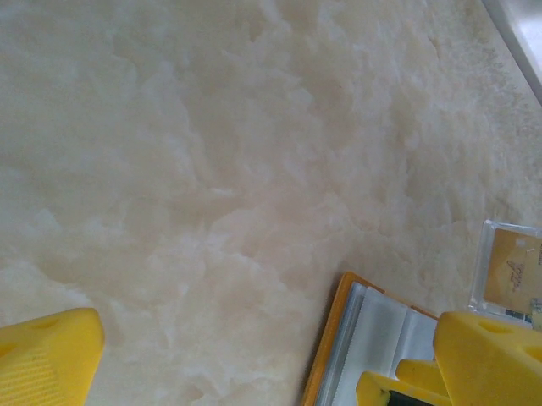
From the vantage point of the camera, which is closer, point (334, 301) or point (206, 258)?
point (206, 258)

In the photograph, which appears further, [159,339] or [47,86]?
[159,339]

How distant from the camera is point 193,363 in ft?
0.572

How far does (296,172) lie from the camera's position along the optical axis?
0.711 feet

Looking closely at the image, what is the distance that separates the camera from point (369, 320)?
244 mm

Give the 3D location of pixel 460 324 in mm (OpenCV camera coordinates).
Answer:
(49, 30, 82)

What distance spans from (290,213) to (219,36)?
0.365ft

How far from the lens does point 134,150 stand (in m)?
0.157

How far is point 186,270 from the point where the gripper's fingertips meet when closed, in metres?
0.089

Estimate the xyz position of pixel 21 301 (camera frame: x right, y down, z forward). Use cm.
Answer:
(-9.7, 3.8, 13.1)

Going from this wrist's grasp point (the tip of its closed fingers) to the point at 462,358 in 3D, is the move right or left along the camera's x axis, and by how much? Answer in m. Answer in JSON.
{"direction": "right", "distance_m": 0.048}

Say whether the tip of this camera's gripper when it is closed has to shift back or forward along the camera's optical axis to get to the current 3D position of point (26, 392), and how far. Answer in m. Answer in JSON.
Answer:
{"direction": "back", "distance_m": 0.028}

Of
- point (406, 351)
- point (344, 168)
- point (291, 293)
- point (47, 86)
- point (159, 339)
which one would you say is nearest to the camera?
point (47, 86)

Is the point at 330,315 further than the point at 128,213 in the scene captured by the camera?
Yes

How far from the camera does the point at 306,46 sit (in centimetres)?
22.2

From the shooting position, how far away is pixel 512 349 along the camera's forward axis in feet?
0.223

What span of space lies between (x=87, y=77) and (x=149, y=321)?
0.116 metres

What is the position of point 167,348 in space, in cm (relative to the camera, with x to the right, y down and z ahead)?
(-4.9, 7.1, 16.6)

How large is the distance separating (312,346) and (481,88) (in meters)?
0.354

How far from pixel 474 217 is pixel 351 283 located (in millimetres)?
224

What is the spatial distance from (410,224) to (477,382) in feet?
0.764

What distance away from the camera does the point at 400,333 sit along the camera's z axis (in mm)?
268

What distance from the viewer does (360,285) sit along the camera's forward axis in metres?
0.237

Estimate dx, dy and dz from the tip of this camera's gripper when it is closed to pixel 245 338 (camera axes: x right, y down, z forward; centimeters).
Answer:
(-1.3, 4.3, 9.9)

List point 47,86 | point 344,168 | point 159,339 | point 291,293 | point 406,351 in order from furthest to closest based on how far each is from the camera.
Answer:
1. point 406,351
2. point 344,168
3. point 291,293
4. point 159,339
5. point 47,86

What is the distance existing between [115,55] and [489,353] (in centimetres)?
17.5

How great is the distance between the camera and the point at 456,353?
83 millimetres
